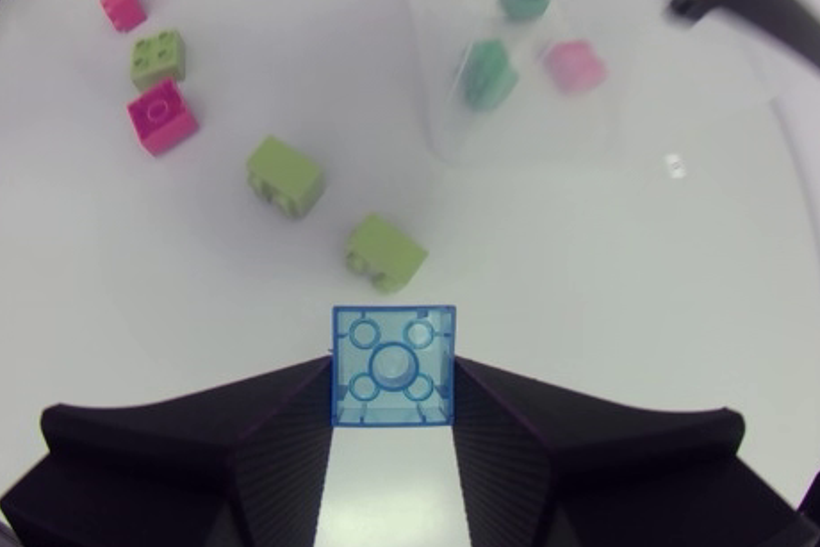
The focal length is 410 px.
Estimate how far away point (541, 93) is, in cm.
24.1
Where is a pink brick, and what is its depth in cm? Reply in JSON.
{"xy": [163, 120], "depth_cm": 18.1}
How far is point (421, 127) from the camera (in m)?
0.22
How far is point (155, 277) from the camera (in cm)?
18.6
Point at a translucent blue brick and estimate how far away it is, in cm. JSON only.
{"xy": [393, 341], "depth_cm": 9.7}
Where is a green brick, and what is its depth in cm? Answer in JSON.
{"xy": [159, 50], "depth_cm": 18.8}
